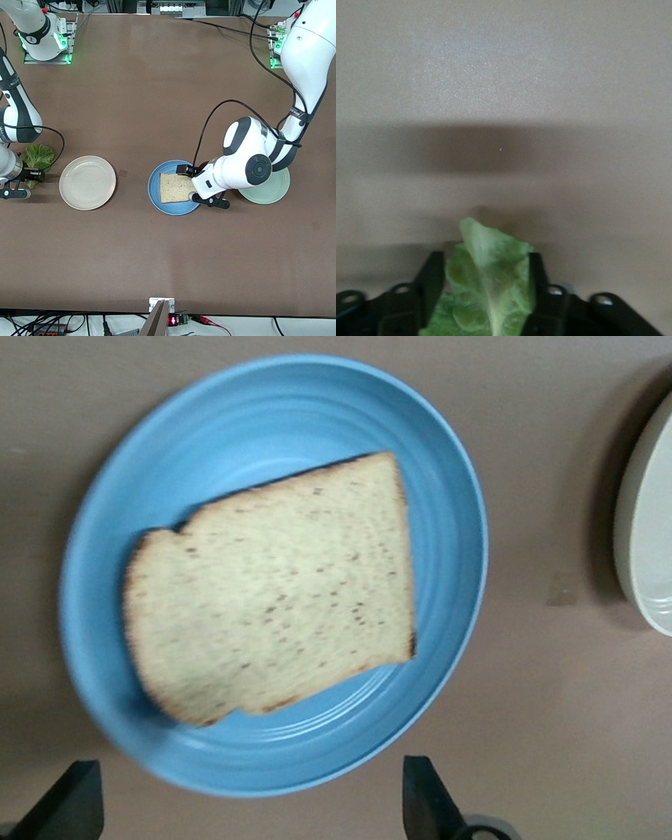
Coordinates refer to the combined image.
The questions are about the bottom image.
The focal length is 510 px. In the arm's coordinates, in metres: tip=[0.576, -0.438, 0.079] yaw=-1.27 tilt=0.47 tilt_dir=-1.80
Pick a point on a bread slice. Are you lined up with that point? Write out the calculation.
Bread slice: pixel (273, 590)
Spot straight below the gripper: (203, 678)
Gap right in the image ~ 0.034 m
Gap up in the image ~ 0.036 m
Image right, in the arm's axes = (cos(yaw), sin(yaw)) = (cos(-1.27), sin(-1.27)) = (0.296, -0.955)
Image up, in the arm's axes = (-sin(yaw), cos(yaw)) = (0.955, 0.296)
Move = gap right * image right + gap up * image up = 0.034 * (0.296, -0.955) + 0.036 * (0.955, 0.296) = (0.044, -0.022) m
New position = tip + move = (0.576, -0.438) + (0.044, -0.022) = (0.620, -0.460) m
Length of the move = sqrt(0.044**2 + (-0.022)**2) = 0.049 m
Lined up (within 0.02 m)? 0.049 >= 0.02, so no
